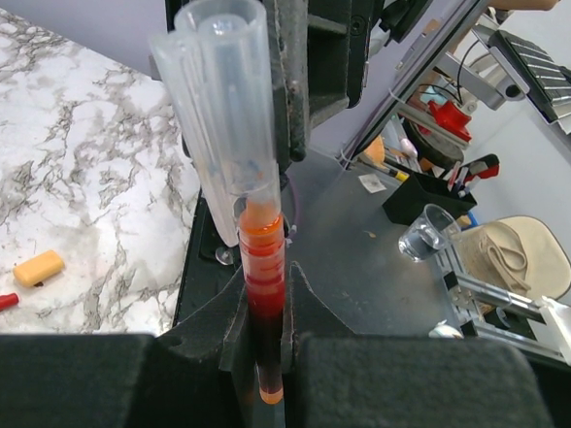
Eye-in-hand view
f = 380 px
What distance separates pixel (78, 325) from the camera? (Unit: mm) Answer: 373 mm
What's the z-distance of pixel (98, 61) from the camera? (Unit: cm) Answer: 65 cm
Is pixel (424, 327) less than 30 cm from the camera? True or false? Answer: false
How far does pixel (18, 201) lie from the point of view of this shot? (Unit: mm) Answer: 424 mm
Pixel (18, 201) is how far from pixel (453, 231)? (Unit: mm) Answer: 708 mm
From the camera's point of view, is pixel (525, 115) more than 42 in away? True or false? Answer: true
